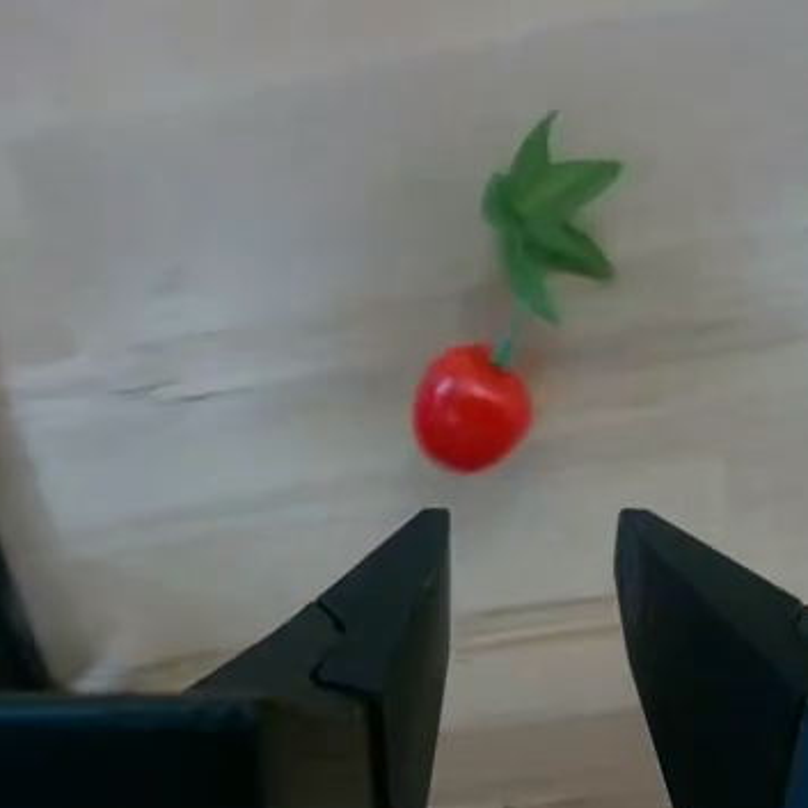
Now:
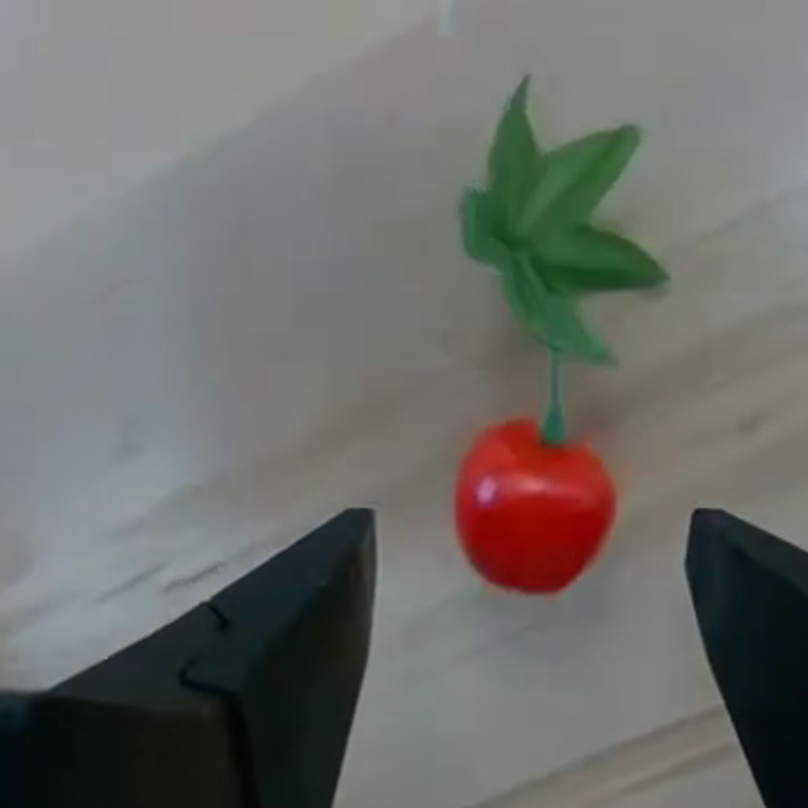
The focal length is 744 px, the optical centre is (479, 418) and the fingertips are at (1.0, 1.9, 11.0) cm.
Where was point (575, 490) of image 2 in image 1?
[507, 405]
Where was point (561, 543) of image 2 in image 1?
[487, 440]
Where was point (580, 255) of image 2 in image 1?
[558, 242]
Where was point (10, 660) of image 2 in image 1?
[30, 420]
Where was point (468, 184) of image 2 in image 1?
[497, 170]
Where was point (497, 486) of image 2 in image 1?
[453, 387]
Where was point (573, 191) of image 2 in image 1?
[564, 196]
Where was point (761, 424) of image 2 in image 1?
[646, 403]
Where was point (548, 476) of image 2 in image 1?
[491, 389]
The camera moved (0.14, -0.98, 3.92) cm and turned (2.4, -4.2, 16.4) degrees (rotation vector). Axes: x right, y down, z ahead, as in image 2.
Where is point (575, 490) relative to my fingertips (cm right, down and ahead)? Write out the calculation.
Match in image 1: (507, 405)
Lens distortion: small
Corrected for the turn = (507, 405) rotated by (-2.4, 4.2, -16.4) degrees = (561, 421)
Parallax in y = 421 − 490 = -69 px
Pixels from centre = 421 − 418 = 3 px
Depth = (focal length × move down − pixels from centre × move ahead) ÷ parallax = (744 × (-0.98) − 3 × 3.92) ÷ (-69) = (-729.12 − 11.76) ÷ (-69) = -740.88 ÷ (-69) = 10.7 cm
Right of the camera = (x − centre x) × depth ÷ focal length = (575 − 479) × 10.7 ÷ 744 = 1.4 cm
Down from the camera = (y − centre y) × depth ÷ focal length = (490 − 418) × 10.7 ÷ 744 = 1.0 cm
From the fingertips = (right, down, depth) − fingertips = (1.4, 1.0, 10.7) − (1.0, 1.9, 11.0) = (0.4, -0.9, -0.3) cm
Between the fingers? yes
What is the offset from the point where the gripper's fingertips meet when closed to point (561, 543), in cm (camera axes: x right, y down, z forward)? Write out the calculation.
Match in image 1: (487, 440)
Lens distortion: small
Corrected for the turn = (487, 440) rotated by (-2.4, 4.2, -16.4) degrees = (551, 460)
Parallax in y = 460 − 543 = -83 px
Pixels from centre = 460 − 418 = 42 px
Depth = (focal length × move down − pixels from centre × move ahead) ÷ parallax = (744 × (-0.98) − 42 × 3.92) ÷ (-83) = (-729.12 − 164.64) ÷ (-83) = -893.76 ÷ (-83) = 10.8 cm
Right of the camera = (x − centre x) × depth ÷ focal length = (561 − 479) × 10.8 ÷ 744 = 1.2 cm
Down from the camera = (y − centre y) × depth ÷ focal length = (543 − 418) × 10.8 ÷ 744 = 1.8 cm
From the fingertips = (right, down, depth) − fingertips = (1.2, 1.8, 10.8) − (1.0, 1.9, 11.0) = (0.2, -0.1, -0.2) cm
Between the fingers? yes
